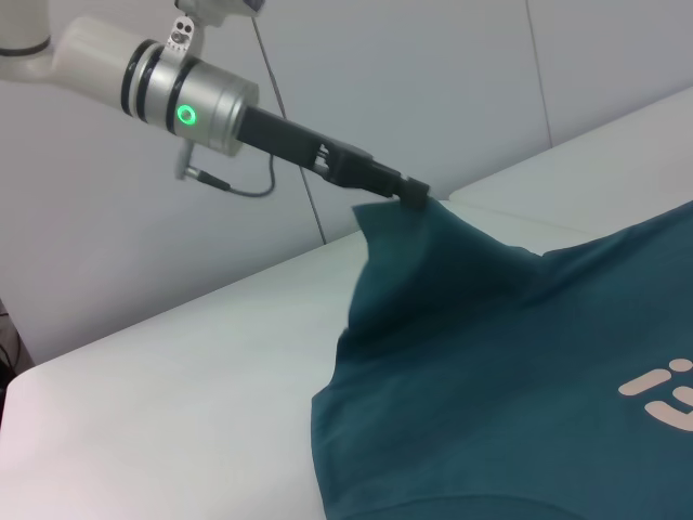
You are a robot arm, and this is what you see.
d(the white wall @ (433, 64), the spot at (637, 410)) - 62 cm
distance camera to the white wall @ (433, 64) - 90 cm
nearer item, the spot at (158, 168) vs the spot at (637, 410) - the spot at (637, 410)
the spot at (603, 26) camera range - 100 cm
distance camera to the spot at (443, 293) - 55 cm
